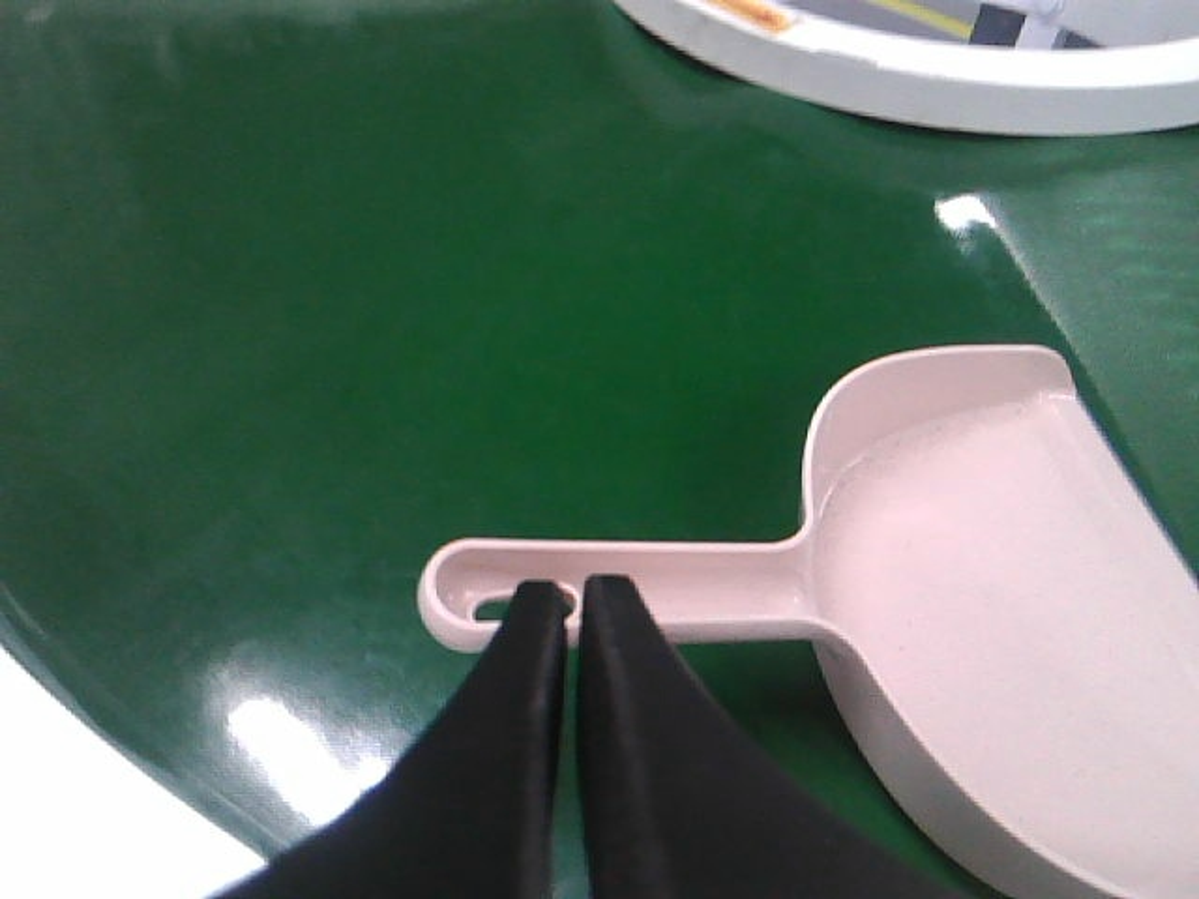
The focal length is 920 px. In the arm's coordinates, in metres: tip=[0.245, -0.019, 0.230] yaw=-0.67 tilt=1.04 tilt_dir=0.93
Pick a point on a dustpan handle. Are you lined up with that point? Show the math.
Dustpan handle: pixel (709, 590)
Going straight down, the gripper lands at: (576, 638)
Gap right in the image ≈ 0.036 m
Gap up in the image ≈ 0.078 m
Image right, in the arm's axes = (cos(yaw), sin(yaw)) = (cos(-0.67), sin(-0.67)) = (0.784, -0.621)
Image up, in the arm's axes = (-sin(yaw), cos(yaw)) = (0.621, 0.784)
Move = gap right × image right + gap up × image up = 0.036 × (0.784, -0.621) + 0.078 × (0.621, 0.784) = (0.077, 0.039) m
New position = tip + move = (0.245, -0.019) + (0.077, 0.039) = (0.322, 0.020) m
Length of the move = √(0.077² + 0.039²) = 0.086 m
Lined up (within 0.02 m)? 0.086 ≥ 0.02, so no
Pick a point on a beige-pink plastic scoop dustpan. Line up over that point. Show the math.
Beige-pink plastic scoop dustpan: pixel (988, 589)
Going straight down, the gripper lands at: (576, 638)
Gap right in the image ≈ 0.150 m
Gap up in the image ≈ 0.111 m
Image right, in the arm's axes = (cos(yaw), sin(yaw)) = (cos(-0.67), sin(-0.67)) = (0.784, -0.621)
Image up, in the arm's axes = (-sin(yaw), cos(yaw)) = (0.621, 0.784)
Move = gap right × image right + gap up × image up = 0.150 × (0.784, -0.621) + 0.111 × (0.621, 0.784) = (0.187, -0.006) m
New position = tip + move = (0.245, -0.019) + (0.187, -0.006) = (0.432, -0.025) m
Length of the move = √(0.187² + (-0.006)²) = 0.187 m
Lined up already (within 0.02 m)? 0.187 ≥ 0.02, so no
